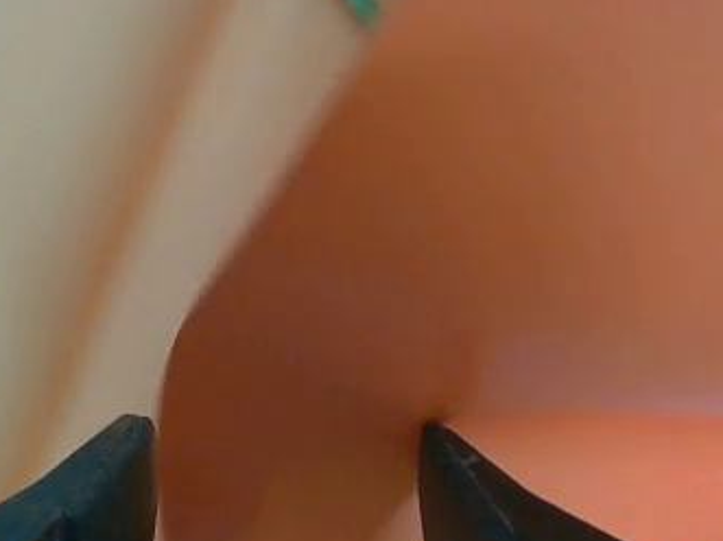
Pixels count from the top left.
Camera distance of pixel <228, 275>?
160 millimeters
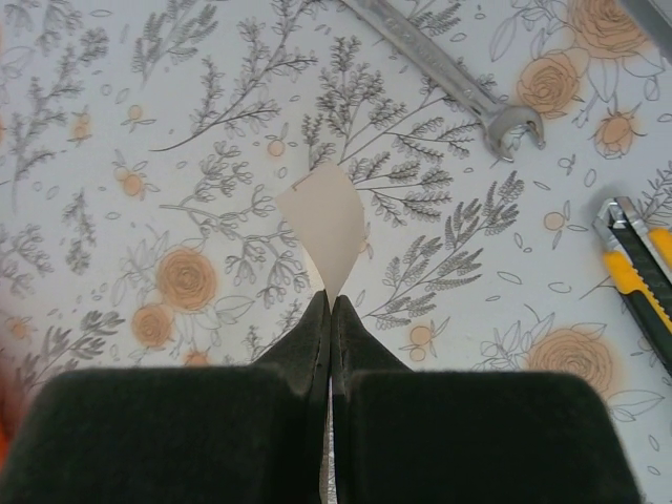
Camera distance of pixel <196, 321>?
253 millimeters
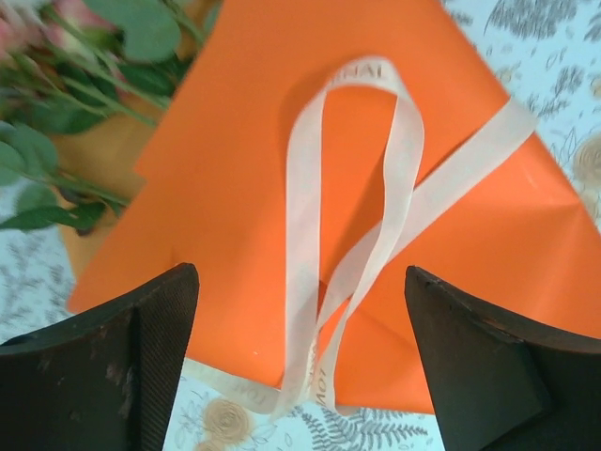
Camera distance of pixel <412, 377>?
264 millimeters
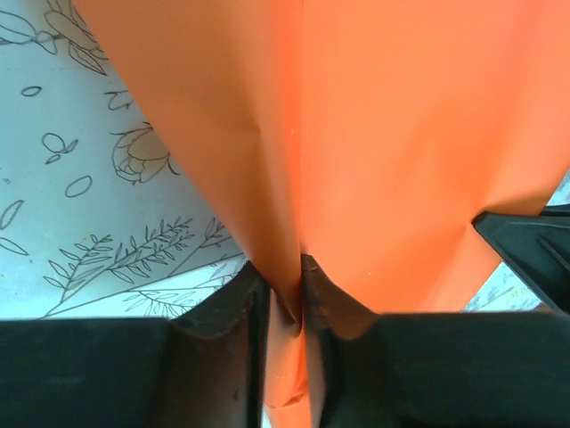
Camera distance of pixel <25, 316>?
109 millimeters
